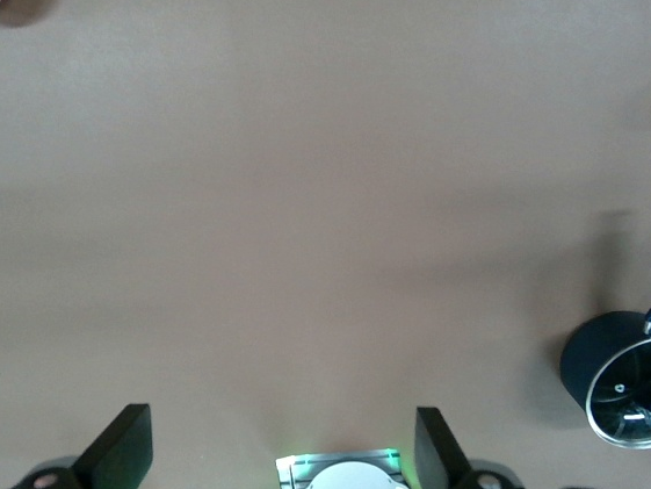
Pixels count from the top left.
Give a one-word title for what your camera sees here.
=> Surface
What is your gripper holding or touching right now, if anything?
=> Nothing that can be seen
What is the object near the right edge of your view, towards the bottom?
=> It is a dark, round, pot-like container with a shiny silver rim, partly cut off by the edge.
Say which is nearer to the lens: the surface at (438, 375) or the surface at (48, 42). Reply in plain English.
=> Depth-wise, of the surface at (438, 375) and the surface at (48, 42), the nearer is the surface at (48, 42).
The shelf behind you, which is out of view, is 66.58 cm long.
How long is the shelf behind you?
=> 66.58 cm
